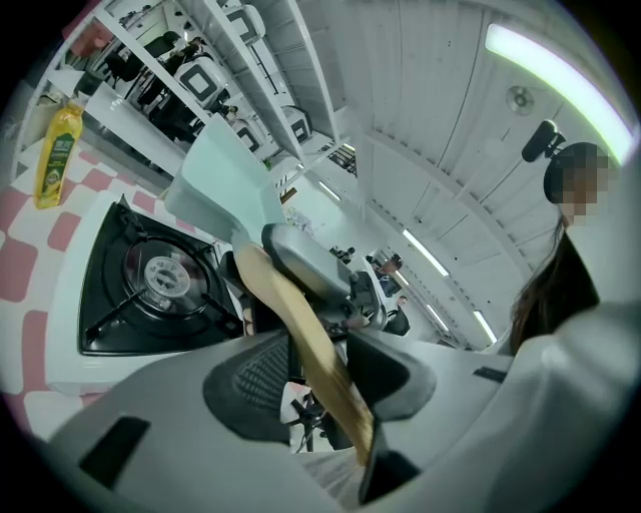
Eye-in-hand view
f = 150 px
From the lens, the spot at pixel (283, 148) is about 1.54 meters away.
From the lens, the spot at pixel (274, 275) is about 0.09 meters away.
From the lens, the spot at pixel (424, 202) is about 2.30 meters away.
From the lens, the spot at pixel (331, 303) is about 0.11 meters away.
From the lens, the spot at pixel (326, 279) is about 0.10 meters away.
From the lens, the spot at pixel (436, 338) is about 3.97 meters away.
